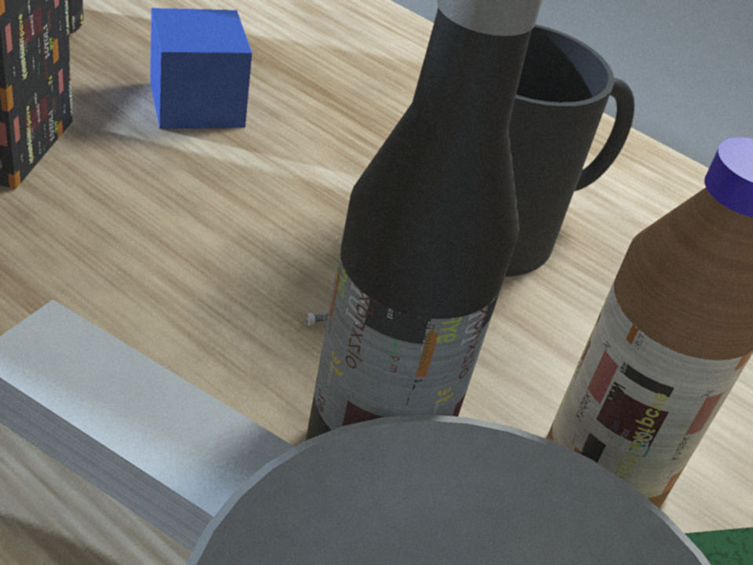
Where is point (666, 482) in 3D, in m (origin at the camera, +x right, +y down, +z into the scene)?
(0.123, 0.085, 0.420)

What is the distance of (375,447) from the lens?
0.369 metres

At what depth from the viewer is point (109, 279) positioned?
0.491 m

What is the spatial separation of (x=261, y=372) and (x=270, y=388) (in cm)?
1.1

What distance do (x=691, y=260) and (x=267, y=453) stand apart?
6.93 inches

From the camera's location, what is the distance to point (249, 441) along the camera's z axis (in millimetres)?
392

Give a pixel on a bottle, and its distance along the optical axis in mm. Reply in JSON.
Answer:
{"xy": [429, 229], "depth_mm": 317}

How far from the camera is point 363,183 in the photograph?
0.334m

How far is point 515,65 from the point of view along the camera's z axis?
295mm

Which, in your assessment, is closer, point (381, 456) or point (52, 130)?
point (381, 456)

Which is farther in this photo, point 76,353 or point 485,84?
point 76,353

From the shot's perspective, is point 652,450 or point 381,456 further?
point 652,450

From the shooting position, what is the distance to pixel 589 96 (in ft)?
1.724

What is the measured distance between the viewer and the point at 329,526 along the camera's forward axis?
368 mm

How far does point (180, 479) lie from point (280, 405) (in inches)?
3.29

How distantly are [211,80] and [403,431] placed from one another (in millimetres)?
293

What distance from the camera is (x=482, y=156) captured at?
12.21 inches

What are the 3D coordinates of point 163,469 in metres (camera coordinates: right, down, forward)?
(-0.081, 0.071, 0.375)
